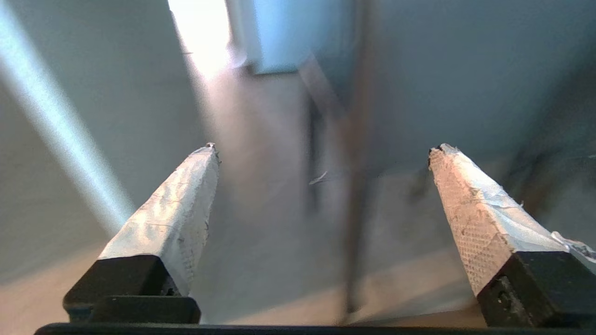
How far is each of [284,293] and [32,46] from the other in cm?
75.9

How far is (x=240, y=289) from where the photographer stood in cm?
87.1

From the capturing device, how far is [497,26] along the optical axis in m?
0.319

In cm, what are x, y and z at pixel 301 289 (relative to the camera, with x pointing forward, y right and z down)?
(86.3, 0.7, 33.8)

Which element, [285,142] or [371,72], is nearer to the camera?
[371,72]

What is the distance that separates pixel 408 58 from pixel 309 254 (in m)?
0.740

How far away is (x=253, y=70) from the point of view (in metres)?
2.095

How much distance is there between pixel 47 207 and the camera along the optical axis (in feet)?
3.824

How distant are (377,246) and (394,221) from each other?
125 millimetres

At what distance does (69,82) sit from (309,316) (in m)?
0.727

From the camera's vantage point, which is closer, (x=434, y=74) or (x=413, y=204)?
(x=434, y=74)

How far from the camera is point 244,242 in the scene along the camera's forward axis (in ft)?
3.283

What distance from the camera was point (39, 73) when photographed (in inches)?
13.41

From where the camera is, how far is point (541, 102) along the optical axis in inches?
15.53

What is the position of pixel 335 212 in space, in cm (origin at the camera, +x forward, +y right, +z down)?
(108.5, 13.3, 14.8)

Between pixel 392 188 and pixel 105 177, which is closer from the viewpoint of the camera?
pixel 105 177

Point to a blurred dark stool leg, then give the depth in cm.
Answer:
[356, 210], 49.3 cm

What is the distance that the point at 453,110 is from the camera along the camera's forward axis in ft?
1.256
